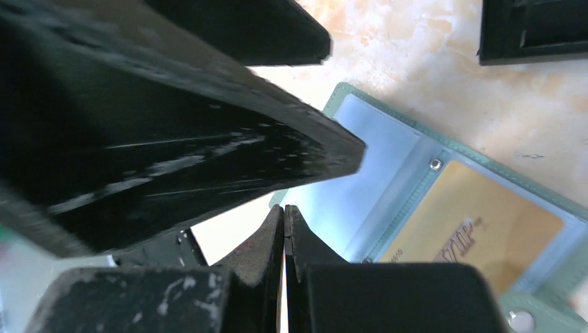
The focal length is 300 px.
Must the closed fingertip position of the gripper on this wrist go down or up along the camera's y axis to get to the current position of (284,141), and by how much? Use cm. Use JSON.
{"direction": "up", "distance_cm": 2.8}

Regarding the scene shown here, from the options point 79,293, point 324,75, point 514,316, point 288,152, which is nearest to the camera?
point 79,293

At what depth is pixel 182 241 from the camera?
0.280 metres

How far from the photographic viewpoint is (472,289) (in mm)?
32

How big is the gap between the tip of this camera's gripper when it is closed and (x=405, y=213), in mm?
71

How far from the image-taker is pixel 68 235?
2.59 inches

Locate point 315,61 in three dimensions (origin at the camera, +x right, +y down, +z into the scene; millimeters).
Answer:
(9, -47, 132)

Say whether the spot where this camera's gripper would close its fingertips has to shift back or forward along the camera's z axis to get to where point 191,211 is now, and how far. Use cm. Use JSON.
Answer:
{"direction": "back", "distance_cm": 6.3}

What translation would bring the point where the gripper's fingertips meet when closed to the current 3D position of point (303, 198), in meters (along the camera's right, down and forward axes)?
(0.010, 0.000, 0.061)

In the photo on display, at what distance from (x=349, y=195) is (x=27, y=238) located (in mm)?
155

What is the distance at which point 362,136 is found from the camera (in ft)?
0.613

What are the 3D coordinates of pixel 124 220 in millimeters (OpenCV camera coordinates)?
(-47, 14, 82)

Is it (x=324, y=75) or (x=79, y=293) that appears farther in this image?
(x=324, y=75)

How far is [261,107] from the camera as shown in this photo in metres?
0.067

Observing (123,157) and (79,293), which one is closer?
(79,293)

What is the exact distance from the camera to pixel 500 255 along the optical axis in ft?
0.485

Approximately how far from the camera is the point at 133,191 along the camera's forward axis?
3.22 inches

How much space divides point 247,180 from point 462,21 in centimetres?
15.7

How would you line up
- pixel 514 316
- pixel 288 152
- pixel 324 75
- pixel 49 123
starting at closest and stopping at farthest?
pixel 49 123
pixel 288 152
pixel 514 316
pixel 324 75

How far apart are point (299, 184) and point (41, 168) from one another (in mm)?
63

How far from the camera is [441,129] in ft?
0.552

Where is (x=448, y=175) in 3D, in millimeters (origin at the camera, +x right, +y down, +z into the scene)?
(85, 4, 163)

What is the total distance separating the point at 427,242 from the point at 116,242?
0.152m

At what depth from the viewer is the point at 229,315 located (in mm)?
31

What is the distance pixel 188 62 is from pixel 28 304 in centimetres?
59.3

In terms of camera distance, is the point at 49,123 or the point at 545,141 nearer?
the point at 49,123

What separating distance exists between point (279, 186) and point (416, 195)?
0.106m
